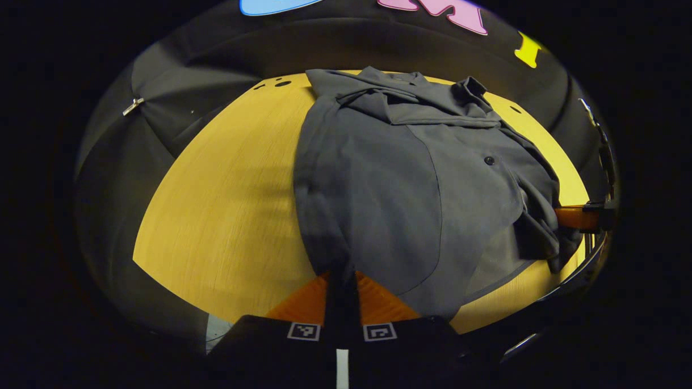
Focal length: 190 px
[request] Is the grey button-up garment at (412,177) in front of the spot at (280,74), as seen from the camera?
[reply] Yep.
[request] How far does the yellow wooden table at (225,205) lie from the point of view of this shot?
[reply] 18.9cm or so.
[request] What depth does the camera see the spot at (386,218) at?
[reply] The camera is 15.9cm from the spot at (386,218).
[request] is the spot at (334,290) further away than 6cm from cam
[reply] Yep.
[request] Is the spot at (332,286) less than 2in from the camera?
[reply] Nope.
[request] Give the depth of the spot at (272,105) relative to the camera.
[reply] 35.1cm or so.
